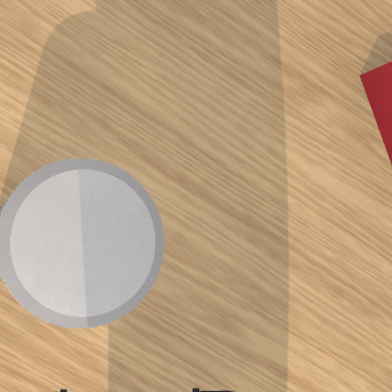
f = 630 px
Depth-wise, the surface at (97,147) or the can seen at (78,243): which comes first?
can seen at (78,243)
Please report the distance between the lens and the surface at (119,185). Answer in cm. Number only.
19.6
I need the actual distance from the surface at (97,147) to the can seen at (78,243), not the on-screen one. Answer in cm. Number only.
14.6
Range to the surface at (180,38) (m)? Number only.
0.350
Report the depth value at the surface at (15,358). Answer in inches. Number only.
12.2
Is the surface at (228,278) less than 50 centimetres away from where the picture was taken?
Yes.
